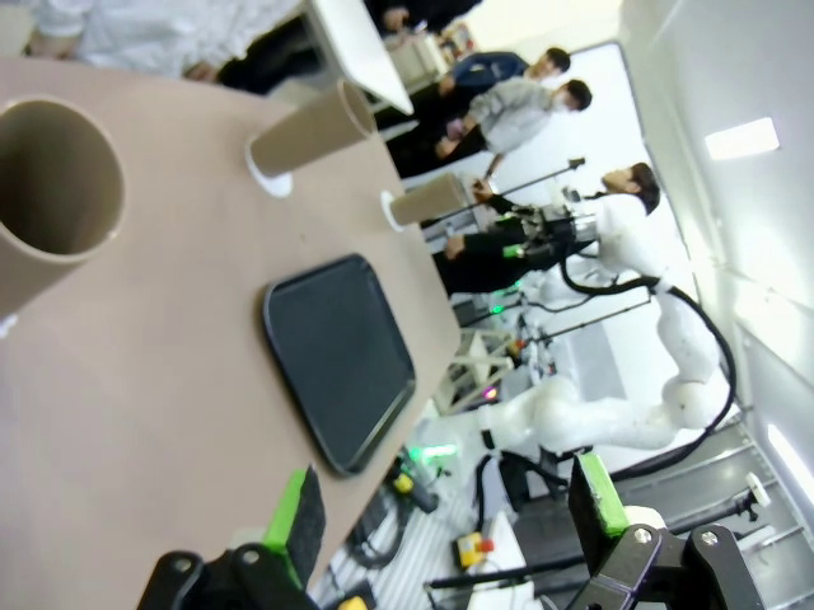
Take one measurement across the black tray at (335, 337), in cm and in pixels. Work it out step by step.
True size ≈ 26.1 cm
Opposite edges: (306, 272), (379, 441)
Apparent size = sqrt((379 - 306)^2 + (441 - 272)^2) = 184 px
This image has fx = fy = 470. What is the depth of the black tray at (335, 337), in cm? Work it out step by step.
Distance = focal length * true size / apparent size = 470 * 26.1 / 184 = 66.7 cm
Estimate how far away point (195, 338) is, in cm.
41.4
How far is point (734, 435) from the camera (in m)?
3.327
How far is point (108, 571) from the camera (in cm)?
24.6
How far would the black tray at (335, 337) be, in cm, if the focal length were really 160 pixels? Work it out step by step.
Distance = focal length * true size / apparent size = 160 * 26.1 / 184 = 22.7 cm
